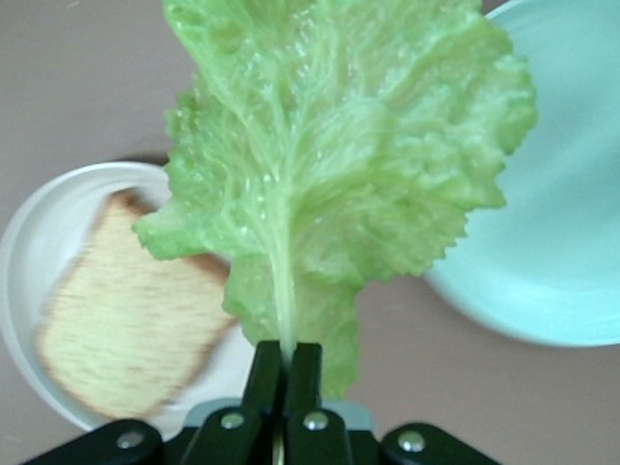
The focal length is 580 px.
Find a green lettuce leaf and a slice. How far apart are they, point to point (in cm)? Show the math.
Green lettuce leaf: at (358, 104), depth: about 15.1 cm
Slice: at (134, 325), depth: about 36.2 cm
Gap across the image: about 17.3 cm
Depth gap = 36.2 - 15.1 = 21.1 cm
Total distance = sqrt(gap across the image^2 + depth gap^2) = sqrt(17.3^2 + 21.1^2) = 27.3 cm
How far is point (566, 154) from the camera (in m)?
0.33
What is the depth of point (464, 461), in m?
0.10
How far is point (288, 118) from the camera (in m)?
0.15
